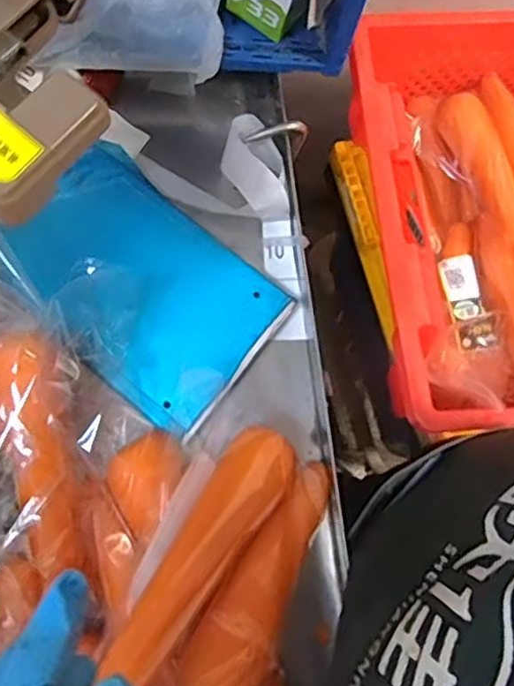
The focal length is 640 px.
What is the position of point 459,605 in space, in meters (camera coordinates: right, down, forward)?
(0.083, 0.105, 0.300)

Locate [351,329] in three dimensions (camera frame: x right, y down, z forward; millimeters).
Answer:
(163, -31, 1154)

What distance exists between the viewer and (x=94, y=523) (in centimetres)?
45.1

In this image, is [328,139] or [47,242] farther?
[328,139]

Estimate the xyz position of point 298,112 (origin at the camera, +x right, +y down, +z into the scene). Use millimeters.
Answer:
(79, -441, 1170)

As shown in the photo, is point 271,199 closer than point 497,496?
No

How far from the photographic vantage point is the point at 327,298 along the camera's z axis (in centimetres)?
114.9

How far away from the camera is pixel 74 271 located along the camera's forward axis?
50.1cm

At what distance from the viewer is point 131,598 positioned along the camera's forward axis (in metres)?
0.441

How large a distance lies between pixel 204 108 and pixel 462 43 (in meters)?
0.290

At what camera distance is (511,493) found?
334 millimetres

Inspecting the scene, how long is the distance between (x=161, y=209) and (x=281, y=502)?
0.242m

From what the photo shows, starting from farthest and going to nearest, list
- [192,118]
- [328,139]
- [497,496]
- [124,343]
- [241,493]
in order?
[328,139], [192,118], [124,343], [241,493], [497,496]

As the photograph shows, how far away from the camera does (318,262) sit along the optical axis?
1.149 metres

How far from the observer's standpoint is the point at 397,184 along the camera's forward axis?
1.977 feet

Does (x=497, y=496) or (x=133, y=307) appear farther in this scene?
(x=133, y=307)

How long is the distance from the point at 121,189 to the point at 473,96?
41.9 centimetres

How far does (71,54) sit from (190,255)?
0.203 meters

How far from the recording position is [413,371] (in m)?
0.557

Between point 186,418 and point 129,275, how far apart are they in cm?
11.9

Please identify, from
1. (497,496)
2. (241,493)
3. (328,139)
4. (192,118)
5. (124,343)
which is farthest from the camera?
(328,139)

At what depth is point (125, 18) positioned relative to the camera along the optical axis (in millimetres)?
505

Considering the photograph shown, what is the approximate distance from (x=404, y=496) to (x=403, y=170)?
0.300 meters
